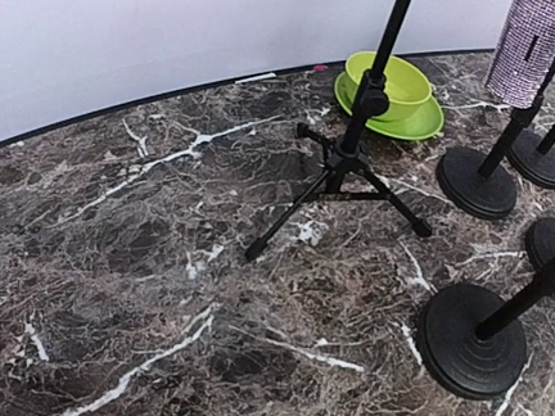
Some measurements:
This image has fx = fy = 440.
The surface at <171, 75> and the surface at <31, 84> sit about 0.176 m from each other.
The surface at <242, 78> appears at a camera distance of 0.596 m.
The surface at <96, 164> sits 0.438 m from the camera.
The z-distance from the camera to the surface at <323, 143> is 0.444 m.
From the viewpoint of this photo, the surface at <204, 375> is 0.320 m away.
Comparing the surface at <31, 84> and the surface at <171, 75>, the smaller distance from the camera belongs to the surface at <31, 84>.
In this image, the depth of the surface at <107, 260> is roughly 0.371 m.
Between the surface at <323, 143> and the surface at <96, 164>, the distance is 0.236 m.
